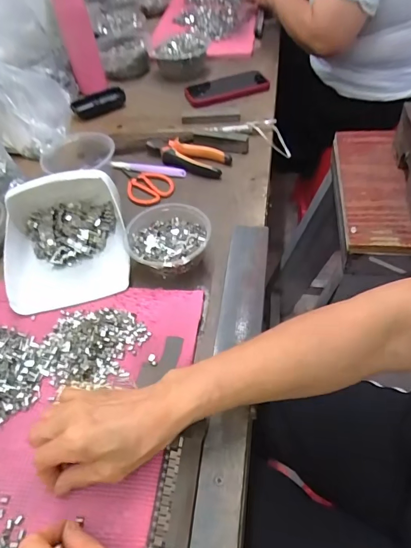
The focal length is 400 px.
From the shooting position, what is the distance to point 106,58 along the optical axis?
0.928m

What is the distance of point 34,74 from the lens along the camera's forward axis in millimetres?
775

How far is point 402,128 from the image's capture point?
0.661 meters

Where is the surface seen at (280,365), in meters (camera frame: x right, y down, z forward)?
(0.064, 0.078, 0.340)

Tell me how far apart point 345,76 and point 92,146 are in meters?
0.737

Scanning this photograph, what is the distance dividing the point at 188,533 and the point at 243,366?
0.140 meters

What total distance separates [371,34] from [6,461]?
3.633 feet

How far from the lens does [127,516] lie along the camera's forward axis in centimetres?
33.1

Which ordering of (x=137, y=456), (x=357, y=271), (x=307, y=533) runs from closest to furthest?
(x=137, y=456)
(x=307, y=533)
(x=357, y=271)

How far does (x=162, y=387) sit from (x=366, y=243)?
378 millimetres

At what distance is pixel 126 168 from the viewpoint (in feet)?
2.216

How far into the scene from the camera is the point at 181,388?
13.01 inches

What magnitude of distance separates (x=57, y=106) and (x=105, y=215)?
35.0cm

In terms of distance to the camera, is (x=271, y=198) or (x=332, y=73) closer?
(x=332, y=73)

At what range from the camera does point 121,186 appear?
70.2 centimetres

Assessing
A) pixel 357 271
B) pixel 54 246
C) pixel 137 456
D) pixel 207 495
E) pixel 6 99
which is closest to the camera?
pixel 137 456

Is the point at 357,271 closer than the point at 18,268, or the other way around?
the point at 18,268

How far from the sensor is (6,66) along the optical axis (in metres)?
0.710

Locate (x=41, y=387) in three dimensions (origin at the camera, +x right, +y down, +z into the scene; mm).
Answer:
(-171, 118, 415)

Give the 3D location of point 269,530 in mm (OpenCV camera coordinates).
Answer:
(75, 301, 466)

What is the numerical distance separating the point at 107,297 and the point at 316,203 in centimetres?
51.3

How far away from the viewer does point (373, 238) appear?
569mm

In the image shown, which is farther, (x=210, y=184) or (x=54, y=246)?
(x=210, y=184)
